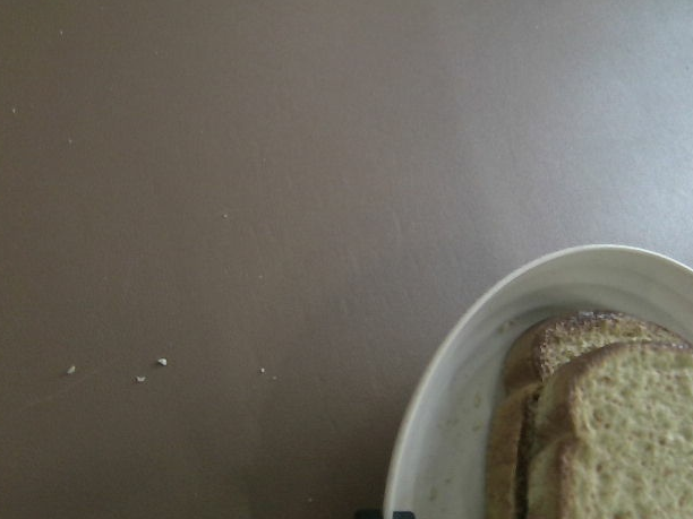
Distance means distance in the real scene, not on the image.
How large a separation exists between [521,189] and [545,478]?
164mm

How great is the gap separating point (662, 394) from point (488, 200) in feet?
0.418

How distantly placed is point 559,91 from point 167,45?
0.223m

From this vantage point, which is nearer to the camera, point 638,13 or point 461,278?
point 461,278

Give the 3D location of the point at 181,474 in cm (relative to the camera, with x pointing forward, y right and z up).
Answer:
(18.6, -5.8, -7.6)

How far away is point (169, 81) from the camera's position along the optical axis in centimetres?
23.2

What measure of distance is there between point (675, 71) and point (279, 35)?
0.282 m

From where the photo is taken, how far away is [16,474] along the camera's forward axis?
170 millimetres

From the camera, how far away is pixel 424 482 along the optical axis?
0.575 feet

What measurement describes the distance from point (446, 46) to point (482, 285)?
13.9 centimetres

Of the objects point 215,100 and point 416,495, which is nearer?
point 416,495

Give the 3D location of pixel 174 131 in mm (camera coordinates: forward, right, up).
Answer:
(225, -73, 55)

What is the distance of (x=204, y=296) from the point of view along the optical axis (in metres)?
0.208

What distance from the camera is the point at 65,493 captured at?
173 millimetres

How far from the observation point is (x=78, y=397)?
18.3 cm

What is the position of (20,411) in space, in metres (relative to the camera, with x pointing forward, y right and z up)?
(0.176, -0.109, -0.051)

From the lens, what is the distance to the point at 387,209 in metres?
0.249

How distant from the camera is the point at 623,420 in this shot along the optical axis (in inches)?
6.51

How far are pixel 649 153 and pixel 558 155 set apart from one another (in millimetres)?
73

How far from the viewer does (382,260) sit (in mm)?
240

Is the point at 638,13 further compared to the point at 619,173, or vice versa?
the point at 638,13

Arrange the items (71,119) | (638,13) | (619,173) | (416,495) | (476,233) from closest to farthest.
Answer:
(416,495), (71,119), (476,233), (619,173), (638,13)

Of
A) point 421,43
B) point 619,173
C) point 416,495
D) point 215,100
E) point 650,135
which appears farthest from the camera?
point 650,135
